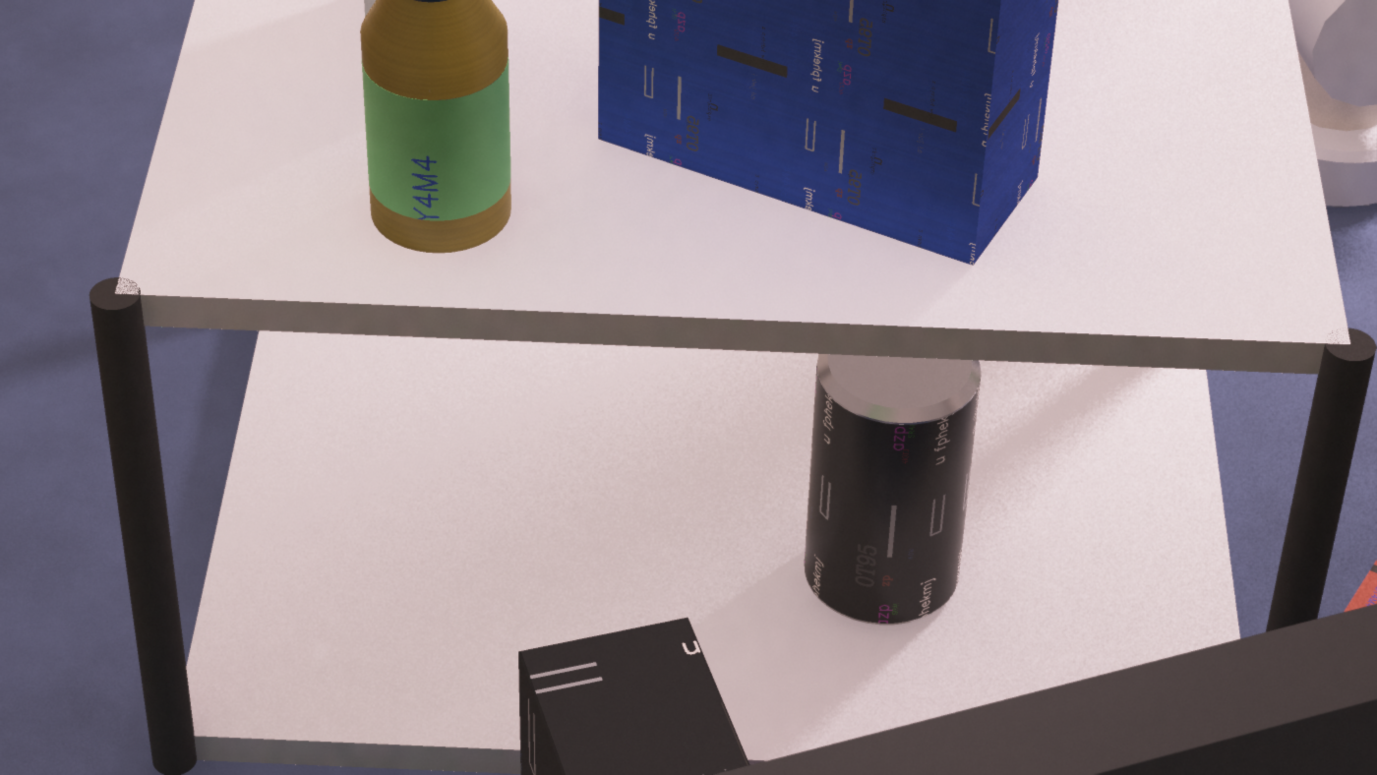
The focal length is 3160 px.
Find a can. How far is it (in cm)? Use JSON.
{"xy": [889, 484], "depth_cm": 127.0}
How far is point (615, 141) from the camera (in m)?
1.190
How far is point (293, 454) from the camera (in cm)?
140.0
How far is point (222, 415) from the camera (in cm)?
144.0
